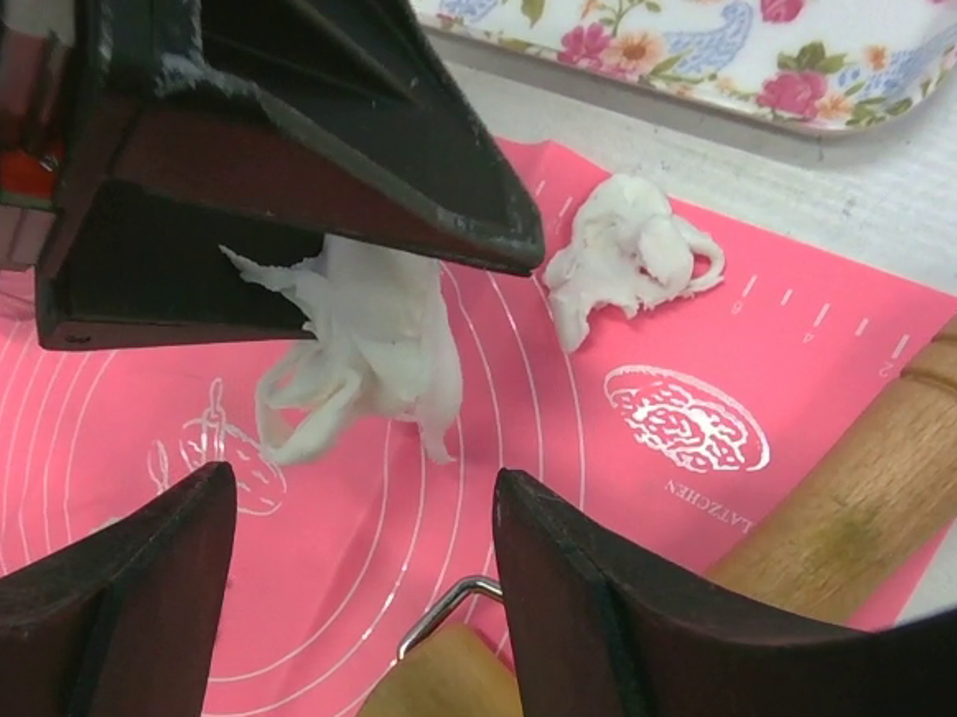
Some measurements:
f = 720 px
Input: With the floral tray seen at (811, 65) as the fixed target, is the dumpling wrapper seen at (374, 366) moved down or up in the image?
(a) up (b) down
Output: (a) up
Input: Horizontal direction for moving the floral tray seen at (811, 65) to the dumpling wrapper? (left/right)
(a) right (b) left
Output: (b) left
